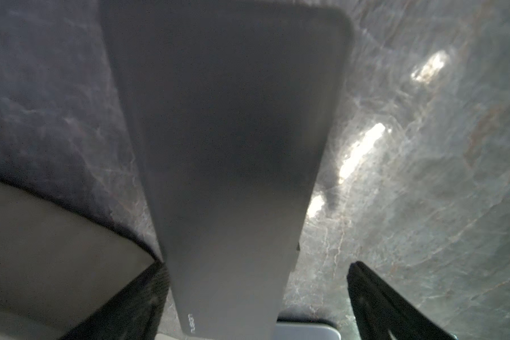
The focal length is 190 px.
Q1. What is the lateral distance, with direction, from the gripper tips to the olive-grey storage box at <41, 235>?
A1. It's 11.3 centimetres to the left.

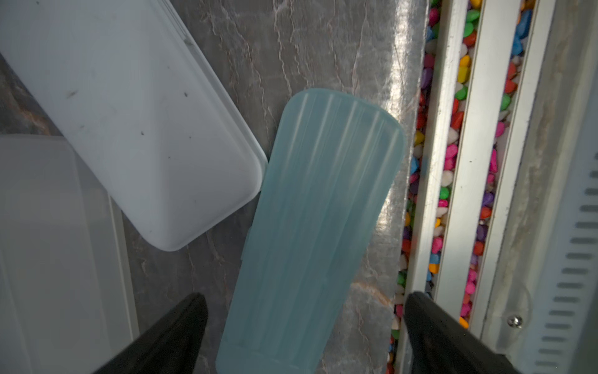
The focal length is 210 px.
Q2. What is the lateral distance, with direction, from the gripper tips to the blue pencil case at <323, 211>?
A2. It's 1.4 centimetres to the right.

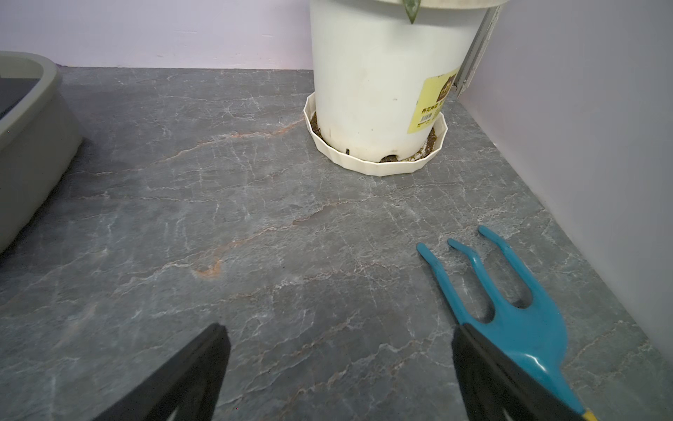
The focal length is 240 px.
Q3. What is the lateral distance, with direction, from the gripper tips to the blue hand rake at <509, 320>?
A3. It's 11.3 centimetres to the right.

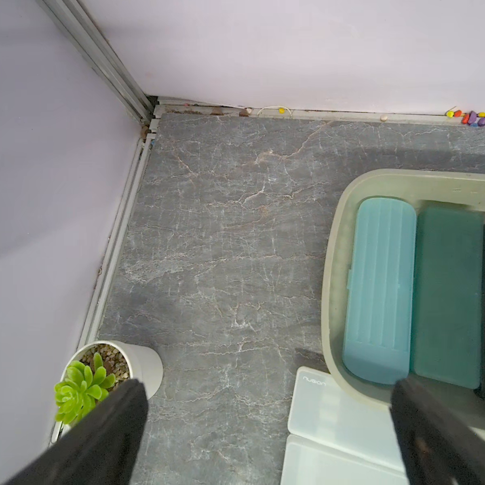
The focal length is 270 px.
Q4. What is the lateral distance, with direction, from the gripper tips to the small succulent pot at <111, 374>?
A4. It's 16.4 centimetres to the left.

